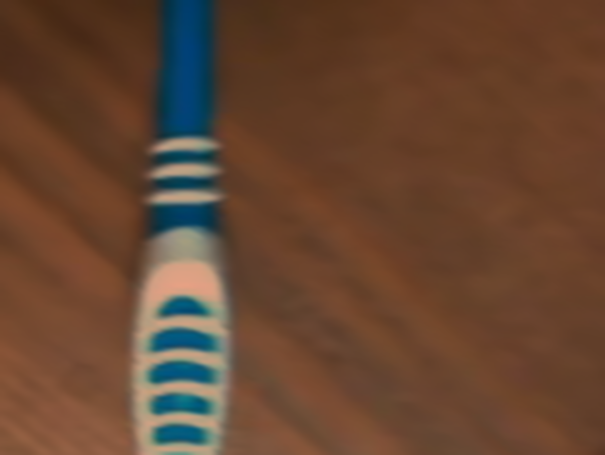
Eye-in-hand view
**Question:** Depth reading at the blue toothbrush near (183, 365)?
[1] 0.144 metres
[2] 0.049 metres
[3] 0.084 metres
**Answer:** [1] 0.144 metres

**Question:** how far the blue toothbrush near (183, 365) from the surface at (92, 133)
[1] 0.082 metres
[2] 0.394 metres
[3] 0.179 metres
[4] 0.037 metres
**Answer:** [4] 0.037 metres

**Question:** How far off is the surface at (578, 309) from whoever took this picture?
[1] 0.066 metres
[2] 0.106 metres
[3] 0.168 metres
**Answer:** [3] 0.168 metres

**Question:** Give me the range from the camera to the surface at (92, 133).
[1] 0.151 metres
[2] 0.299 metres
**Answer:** [1] 0.151 metres

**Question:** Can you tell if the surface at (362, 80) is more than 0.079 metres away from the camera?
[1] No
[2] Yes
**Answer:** [2] Yes

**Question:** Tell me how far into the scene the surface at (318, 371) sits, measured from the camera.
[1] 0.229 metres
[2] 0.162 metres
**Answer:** [2] 0.162 metres

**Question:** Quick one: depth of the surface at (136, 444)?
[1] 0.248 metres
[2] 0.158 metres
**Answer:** [2] 0.158 metres

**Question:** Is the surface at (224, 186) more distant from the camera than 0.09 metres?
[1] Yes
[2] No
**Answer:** [1] Yes

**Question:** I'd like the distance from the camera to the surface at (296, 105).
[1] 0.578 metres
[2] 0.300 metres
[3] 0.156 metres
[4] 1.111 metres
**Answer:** [3] 0.156 metres

